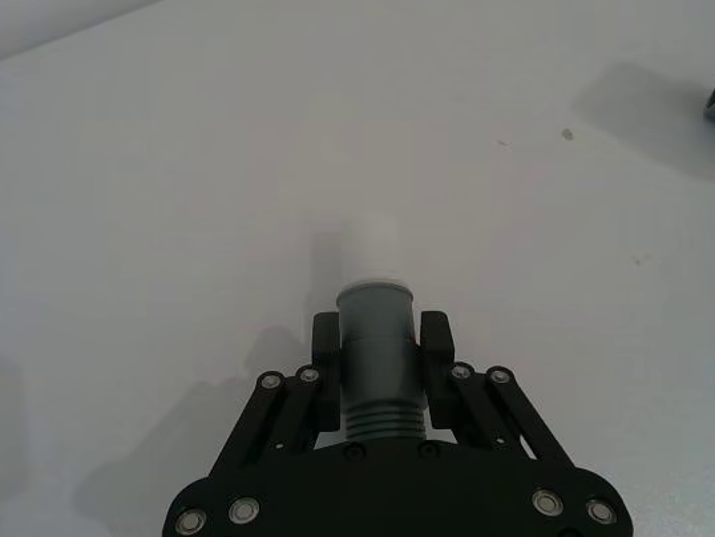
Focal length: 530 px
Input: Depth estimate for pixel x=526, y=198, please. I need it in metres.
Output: 0.216 metres.
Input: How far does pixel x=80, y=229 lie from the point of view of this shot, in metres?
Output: 0.218 metres.
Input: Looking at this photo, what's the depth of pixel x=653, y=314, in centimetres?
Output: 19.7 centimetres.
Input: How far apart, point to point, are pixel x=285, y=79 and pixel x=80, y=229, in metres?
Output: 0.118 metres.
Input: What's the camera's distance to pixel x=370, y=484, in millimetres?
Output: 106 millimetres.
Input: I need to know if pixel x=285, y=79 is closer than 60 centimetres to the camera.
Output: Yes.
